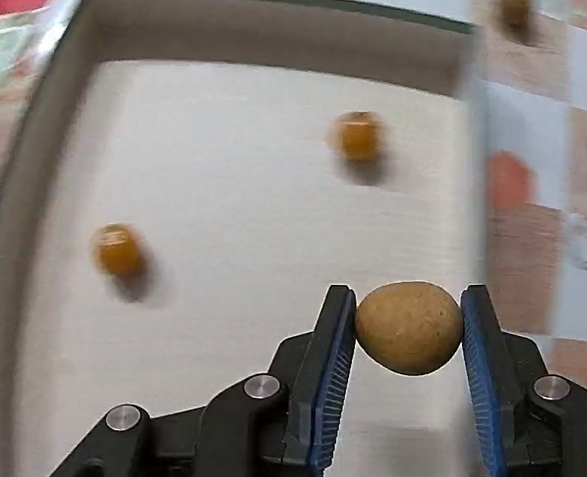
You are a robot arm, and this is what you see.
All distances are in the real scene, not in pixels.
What's the spatial distance between pixel (157, 213) and pixel (473, 206)? 13.7 cm
Pick the nearer of pixel (157, 213) and pixel (473, 206). Pixel (473, 206)
Pixel (326, 68) is how far from pixel (148, 292)? 13.6 cm
How far is pixel (148, 292) from me, looking through this camera? 19.7 cm
For this image, is pixel (326, 68) less than 44 cm away from the camera? True or false? True
